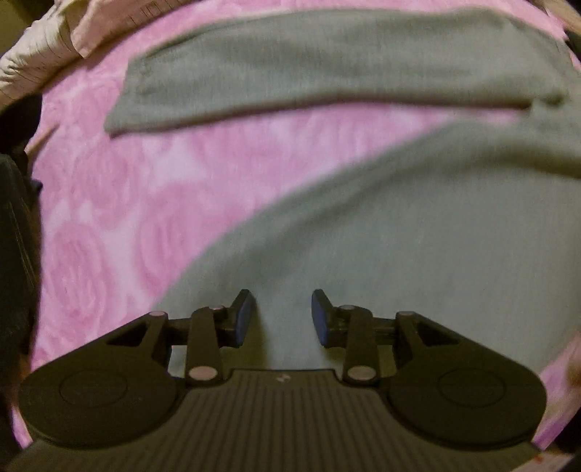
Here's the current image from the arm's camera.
<question>Checking: how far is the spot at [170, 302] from my camera right now?</question>
<answer>0.163 m</answer>
<question>how far between the spot at [179, 247] and the pink rose-patterned blanket @ [145, 188]</question>
<answer>0.070 m</answer>
<question>Camera-to-pink rose-patterned blanket @ [145, 188] range?</question>
<answer>0.210 m</answer>
